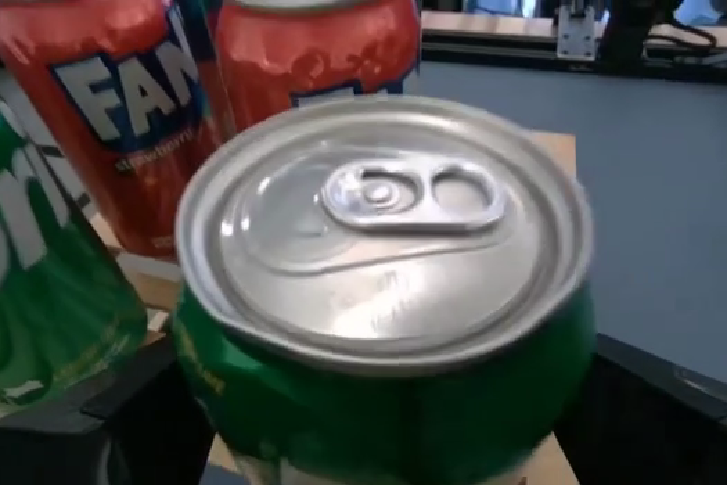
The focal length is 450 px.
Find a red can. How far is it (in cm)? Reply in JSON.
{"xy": [309, 50], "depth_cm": 12.9}
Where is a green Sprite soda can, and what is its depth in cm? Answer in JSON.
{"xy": [382, 330], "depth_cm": 5.7}
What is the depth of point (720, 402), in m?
0.062
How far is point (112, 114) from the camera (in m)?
0.162
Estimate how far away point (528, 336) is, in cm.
5.8
